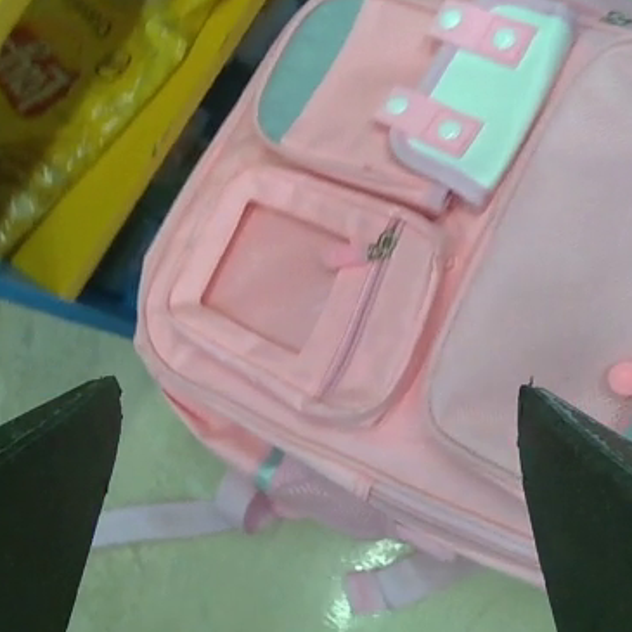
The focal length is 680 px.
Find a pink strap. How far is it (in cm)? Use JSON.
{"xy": [404, 584], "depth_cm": 43.6}
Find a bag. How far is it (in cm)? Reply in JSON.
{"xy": [473, 187], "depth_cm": 33.3}
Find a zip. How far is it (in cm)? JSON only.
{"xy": [381, 248], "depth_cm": 34.4}
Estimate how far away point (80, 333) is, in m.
0.554
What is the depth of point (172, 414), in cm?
51.4
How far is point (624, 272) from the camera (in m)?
0.292
